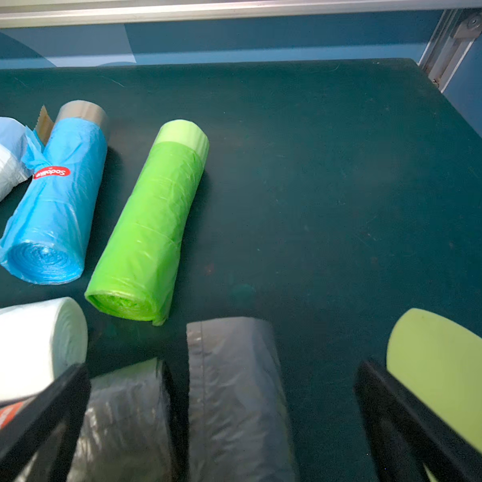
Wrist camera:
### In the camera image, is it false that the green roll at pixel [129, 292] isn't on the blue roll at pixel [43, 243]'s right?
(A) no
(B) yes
B

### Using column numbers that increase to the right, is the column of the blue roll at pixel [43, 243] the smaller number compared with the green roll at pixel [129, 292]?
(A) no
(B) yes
B

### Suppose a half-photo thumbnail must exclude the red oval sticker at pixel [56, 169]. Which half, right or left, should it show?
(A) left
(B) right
B

